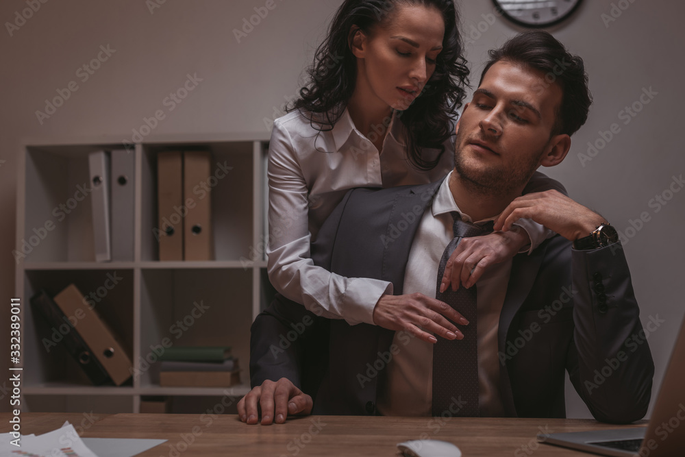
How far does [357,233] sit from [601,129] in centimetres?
144

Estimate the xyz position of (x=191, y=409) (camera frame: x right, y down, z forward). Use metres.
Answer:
(-0.66, 0.79, 2.39)

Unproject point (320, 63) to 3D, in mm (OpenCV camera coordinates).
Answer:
(-70, -537, 1785)

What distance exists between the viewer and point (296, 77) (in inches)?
95.2

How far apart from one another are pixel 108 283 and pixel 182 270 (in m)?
0.34

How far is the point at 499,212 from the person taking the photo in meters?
1.49

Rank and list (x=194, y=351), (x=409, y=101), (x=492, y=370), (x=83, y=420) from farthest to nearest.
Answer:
(x=194, y=351)
(x=409, y=101)
(x=492, y=370)
(x=83, y=420)

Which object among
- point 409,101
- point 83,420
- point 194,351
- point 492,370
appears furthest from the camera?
point 194,351

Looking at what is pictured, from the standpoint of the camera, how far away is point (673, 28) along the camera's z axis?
2.29 metres

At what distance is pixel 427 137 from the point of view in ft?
5.45

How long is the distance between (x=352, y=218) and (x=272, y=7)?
4.58 ft

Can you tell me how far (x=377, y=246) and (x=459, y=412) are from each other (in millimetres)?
442

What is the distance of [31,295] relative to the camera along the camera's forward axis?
2197mm

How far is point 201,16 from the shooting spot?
8.09ft

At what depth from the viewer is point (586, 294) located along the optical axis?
3.75ft

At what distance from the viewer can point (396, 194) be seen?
151cm

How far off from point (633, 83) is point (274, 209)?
169cm

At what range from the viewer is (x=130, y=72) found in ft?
8.18

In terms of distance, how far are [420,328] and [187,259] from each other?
126 cm

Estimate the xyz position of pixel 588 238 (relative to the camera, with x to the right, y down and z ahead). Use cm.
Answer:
(52, 2, 116)

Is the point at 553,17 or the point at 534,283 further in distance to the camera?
the point at 553,17

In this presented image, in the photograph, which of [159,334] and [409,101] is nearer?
[409,101]
